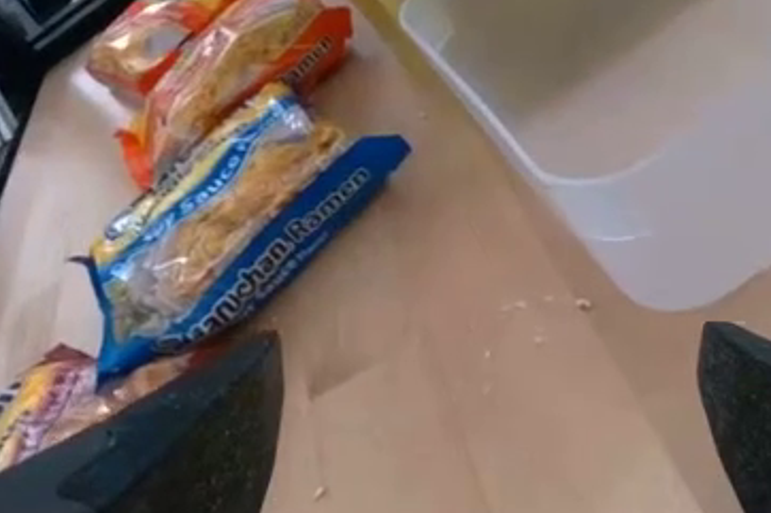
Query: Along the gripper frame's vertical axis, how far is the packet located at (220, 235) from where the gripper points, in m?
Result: In the gripper frame, the vertical correction needed to align with the packet located at (220, 235) is 0.034 m down.
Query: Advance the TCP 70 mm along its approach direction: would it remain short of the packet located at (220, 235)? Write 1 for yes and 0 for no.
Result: 1
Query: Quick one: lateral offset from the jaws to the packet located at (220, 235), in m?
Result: For the packet located at (220, 235): 0.091 m to the left.
